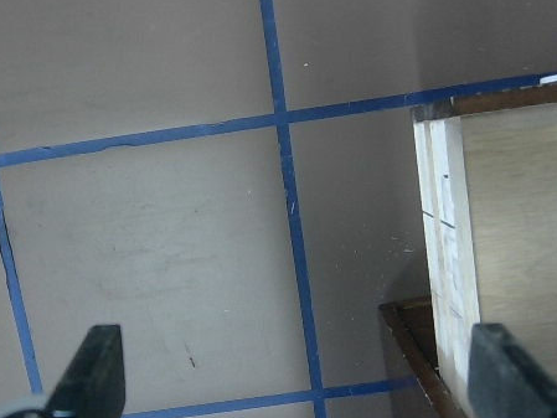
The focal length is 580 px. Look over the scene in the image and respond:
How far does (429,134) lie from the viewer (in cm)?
32.5

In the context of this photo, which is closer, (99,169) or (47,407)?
(47,407)

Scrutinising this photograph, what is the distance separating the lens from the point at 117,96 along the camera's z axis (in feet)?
1.458

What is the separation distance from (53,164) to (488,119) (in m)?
0.320

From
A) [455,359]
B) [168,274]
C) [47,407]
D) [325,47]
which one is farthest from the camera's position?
[168,274]

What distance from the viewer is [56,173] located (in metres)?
0.454

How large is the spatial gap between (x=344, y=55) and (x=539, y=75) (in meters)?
0.151

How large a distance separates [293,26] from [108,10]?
0.464ft

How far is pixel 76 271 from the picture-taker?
469 millimetres

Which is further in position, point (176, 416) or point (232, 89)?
point (176, 416)

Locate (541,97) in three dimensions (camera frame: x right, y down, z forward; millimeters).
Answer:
(124, -53, 278)

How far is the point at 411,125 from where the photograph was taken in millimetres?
456

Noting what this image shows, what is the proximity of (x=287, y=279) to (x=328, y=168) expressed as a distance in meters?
0.097

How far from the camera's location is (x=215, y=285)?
0.475m

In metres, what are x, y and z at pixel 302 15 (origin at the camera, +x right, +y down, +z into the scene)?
(0.018, -0.147, 0.438)

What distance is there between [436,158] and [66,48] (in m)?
0.291

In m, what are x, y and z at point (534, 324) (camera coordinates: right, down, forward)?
(0.154, 0.069, 0.358)

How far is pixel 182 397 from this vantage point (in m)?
0.492

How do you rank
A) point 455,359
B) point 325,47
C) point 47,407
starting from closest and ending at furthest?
point 47,407 → point 455,359 → point 325,47

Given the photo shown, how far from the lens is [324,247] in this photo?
1.549 ft

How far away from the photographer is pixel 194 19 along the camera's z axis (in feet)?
1.429

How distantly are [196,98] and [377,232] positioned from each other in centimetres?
17.9

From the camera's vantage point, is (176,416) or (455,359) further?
(176,416)
